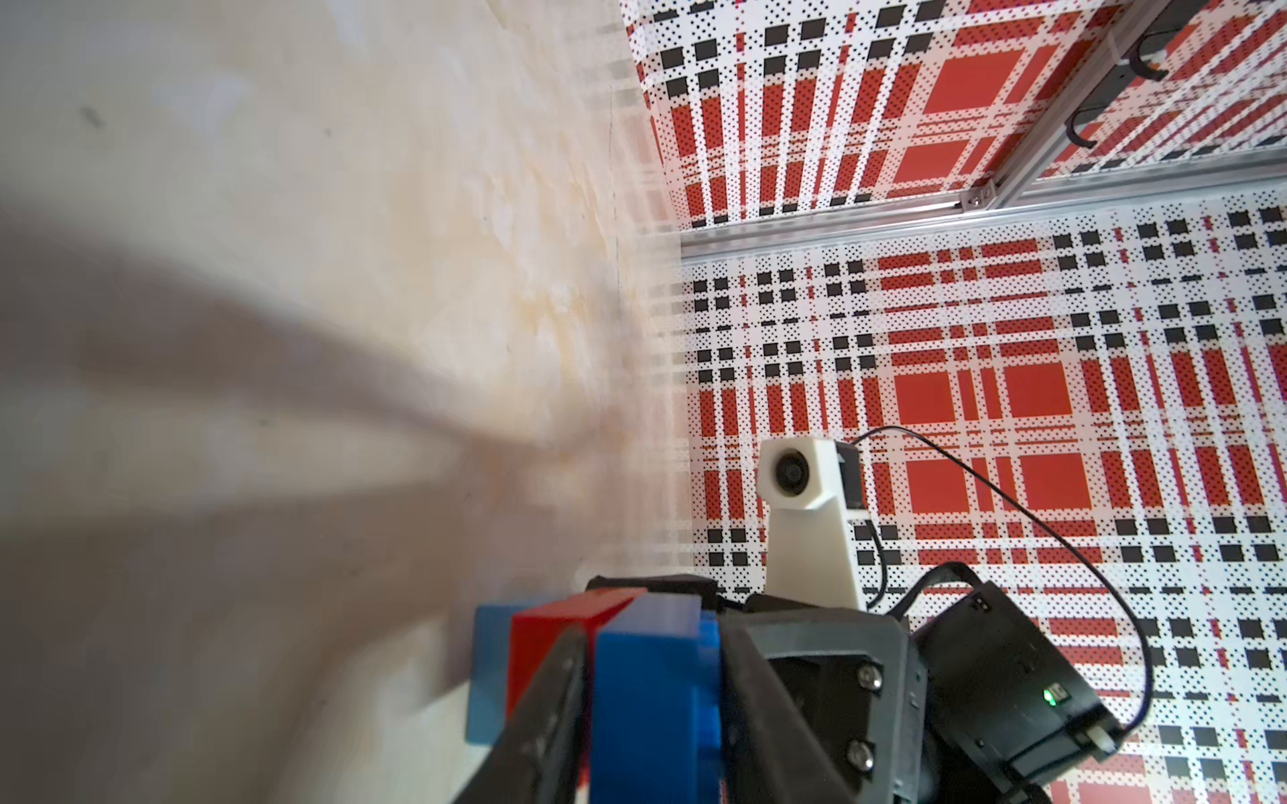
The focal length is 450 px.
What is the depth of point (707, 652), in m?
0.08
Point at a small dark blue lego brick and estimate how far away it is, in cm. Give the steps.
Position in the image: (654, 721)
Edges: (592, 698), (718, 698)
Apparent size = 718 - 592 = 126 px
Actual size ≈ 2.1 cm
Distance from the camera = focal length × actual size / apparent size = 450 × 2.1 / 126 = 7.5 cm
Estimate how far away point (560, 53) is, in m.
0.22
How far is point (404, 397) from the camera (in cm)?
10.4
